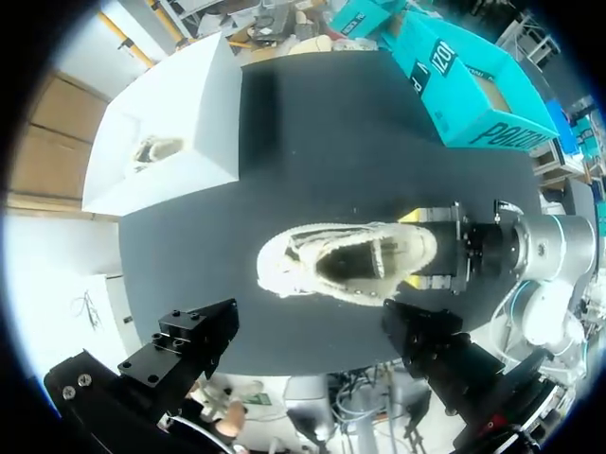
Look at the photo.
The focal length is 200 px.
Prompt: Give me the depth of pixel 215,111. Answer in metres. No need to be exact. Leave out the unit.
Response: 0.23

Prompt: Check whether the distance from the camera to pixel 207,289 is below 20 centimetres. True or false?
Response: False.

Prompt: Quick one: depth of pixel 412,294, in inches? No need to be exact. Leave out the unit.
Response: 12

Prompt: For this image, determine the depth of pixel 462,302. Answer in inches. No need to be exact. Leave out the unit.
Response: 11

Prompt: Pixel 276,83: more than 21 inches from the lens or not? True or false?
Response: False.

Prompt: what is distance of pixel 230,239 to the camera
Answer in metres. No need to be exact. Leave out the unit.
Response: 0.32

